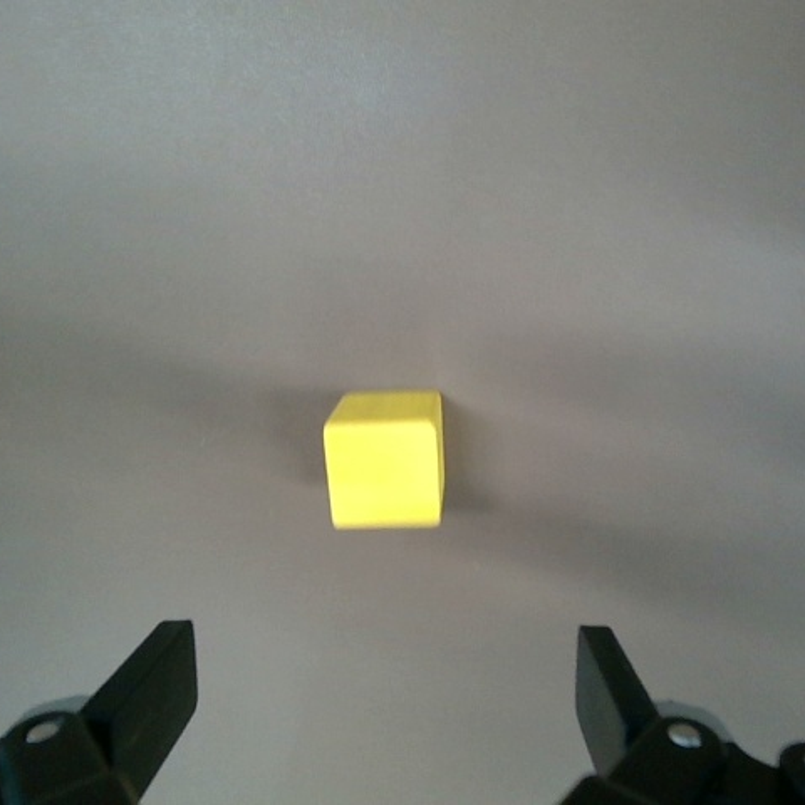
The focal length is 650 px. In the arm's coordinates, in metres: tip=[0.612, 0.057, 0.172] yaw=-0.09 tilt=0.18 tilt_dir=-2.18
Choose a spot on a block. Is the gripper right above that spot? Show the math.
Block: pixel (384, 458)
Spot straight below the gripper: (432, 466)
Offset right in the image ≈ -0.020 m
Offset up in the image ≈ 0.004 m
Image right, in the arm's axes = (cos(yaw), sin(yaw)) = (cos(-0.09), sin(-0.09)) = (0.996, -0.090)
Image up, in the arm's axes = (-sin(yaw), cos(yaw)) = (0.090, 0.996)
Move = offset right · image right + offset up · image up = -0.020 · (0.996, -0.090) + 0.004 · (0.090, 0.996) = (-0.020, 0.006) m
Goal = tip + move = (0.612, 0.057) + (-0.020, 0.006) = (0.592, 0.063) m
Length of the move = √((-0.020)² + 0.006²) = 0.021 m
Lined up (within 0.02 m)? 0.021 ≥ 0.02, so no
